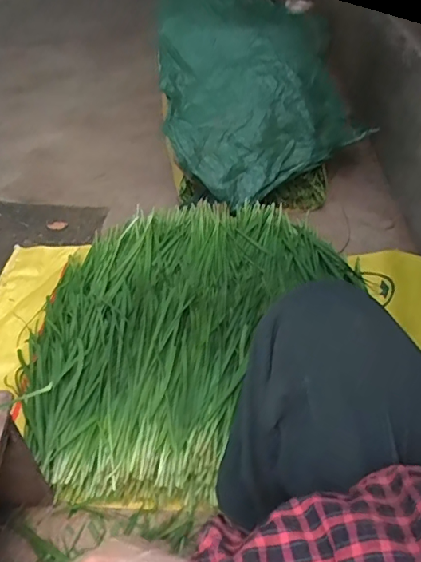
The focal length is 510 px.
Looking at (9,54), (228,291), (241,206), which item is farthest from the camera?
(9,54)

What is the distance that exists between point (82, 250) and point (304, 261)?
1.603ft

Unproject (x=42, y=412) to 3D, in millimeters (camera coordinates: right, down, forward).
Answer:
(-268, 209, 810)

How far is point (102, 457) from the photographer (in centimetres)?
76.8

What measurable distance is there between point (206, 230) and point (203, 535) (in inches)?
27.85

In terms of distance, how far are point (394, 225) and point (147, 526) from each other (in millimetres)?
917

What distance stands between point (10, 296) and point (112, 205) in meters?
0.337

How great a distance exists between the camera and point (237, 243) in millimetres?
1002

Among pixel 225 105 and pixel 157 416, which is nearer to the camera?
pixel 157 416

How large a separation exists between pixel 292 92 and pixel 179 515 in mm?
865

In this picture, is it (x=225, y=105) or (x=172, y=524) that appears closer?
(x=172, y=524)

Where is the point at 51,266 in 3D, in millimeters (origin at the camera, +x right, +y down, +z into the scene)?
(-361, -34, 1148)

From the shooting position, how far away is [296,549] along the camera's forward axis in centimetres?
33.9

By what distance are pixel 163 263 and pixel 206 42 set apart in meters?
0.506

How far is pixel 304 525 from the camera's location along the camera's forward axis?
35.5 cm

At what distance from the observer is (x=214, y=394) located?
31.39 inches

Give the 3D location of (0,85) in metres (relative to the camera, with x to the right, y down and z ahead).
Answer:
(-0.697, -0.647, 1.662)

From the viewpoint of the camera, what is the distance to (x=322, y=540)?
0.341m

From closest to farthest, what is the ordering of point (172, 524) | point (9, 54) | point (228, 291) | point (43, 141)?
point (172, 524), point (228, 291), point (43, 141), point (9, 54)

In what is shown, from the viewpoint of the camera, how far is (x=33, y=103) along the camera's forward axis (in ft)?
5.244

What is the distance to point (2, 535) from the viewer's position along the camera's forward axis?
0.728m

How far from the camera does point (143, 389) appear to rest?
0.798m

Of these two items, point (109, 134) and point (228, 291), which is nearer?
point (228, 291)
